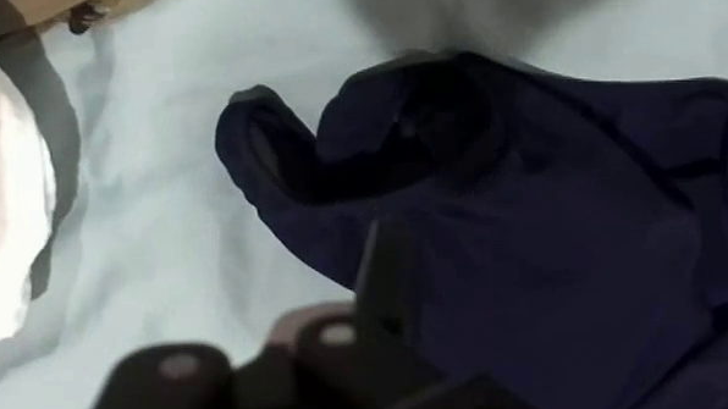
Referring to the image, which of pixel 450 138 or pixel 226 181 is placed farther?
pixel 226 181

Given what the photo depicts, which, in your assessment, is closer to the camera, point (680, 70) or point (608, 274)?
point (608, 274)

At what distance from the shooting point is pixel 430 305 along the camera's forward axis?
1.156ft

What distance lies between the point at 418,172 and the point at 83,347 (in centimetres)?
19.4

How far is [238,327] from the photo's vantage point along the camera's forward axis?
1.468 ft

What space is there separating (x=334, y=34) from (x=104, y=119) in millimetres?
109

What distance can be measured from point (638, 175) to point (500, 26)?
0.300ft

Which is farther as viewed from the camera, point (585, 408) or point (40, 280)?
point (40, 280)

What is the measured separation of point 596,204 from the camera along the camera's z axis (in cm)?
35.2

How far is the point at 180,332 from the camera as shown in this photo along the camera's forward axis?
0.449m

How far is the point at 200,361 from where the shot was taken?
114mm

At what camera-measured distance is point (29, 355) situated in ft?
1.496

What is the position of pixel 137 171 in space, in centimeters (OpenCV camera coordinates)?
(-10.1, -1.5, 42.6)

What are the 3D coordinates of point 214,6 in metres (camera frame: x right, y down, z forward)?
(-0.064, -0.087, 0.401)

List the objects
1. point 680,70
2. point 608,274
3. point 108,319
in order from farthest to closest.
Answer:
point 108,319 → point 680,70 → point 608,274

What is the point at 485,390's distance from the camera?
97 millimetres

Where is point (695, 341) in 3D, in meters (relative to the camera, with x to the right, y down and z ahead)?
(0.142, 0.059, 0.373)

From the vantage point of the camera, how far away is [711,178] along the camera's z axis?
38.6cm

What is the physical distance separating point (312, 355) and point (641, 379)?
28.7 cm

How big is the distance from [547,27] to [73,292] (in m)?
0.252

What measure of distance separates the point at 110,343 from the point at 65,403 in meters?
0.041

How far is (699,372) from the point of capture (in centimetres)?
36.7

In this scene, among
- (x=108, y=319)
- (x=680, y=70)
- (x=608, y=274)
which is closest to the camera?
(x=608, y=274)
